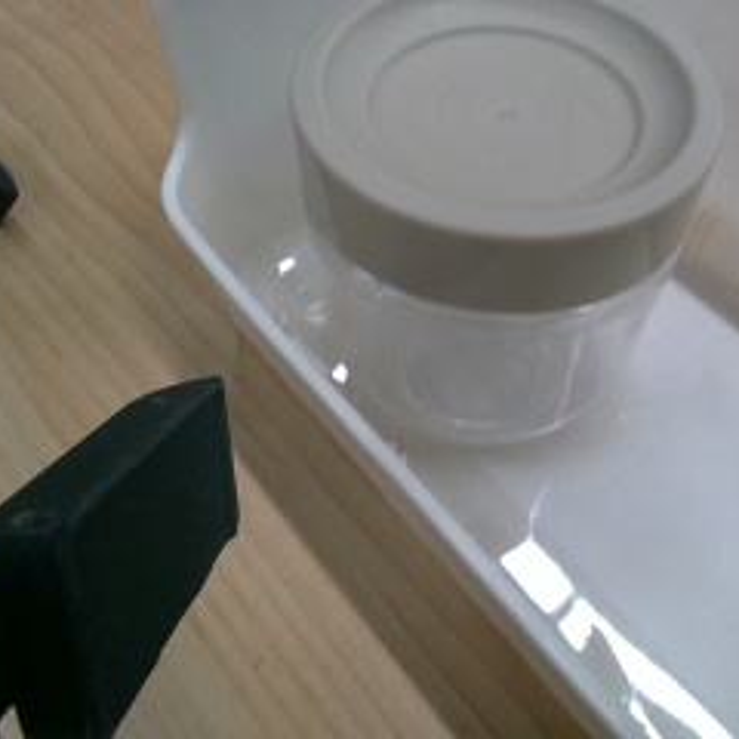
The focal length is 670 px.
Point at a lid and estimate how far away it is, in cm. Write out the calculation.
Location: (509, 121)
Edge pixels: (303, 155), (712, 155)
Size in pixels = 712 - 303 = 409 px
Real size ≈ 6.9 cm
Distance from the camera = focal length · real size / size in pixels = 670 · 6.9 / 409 = 11.3 cm
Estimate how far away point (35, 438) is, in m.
0.178
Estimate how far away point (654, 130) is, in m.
0.120
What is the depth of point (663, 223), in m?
0.110
